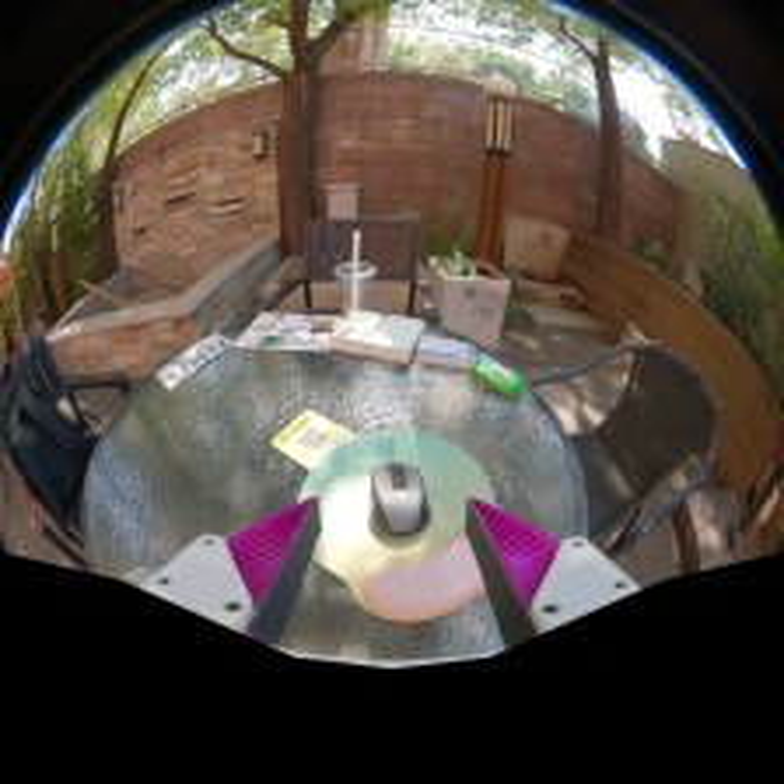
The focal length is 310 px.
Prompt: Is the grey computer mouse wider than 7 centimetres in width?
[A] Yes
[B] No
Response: [B]

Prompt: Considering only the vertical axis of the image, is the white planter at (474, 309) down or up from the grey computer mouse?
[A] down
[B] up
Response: [B]

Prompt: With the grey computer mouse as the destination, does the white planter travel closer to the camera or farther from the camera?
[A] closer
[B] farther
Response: [A]

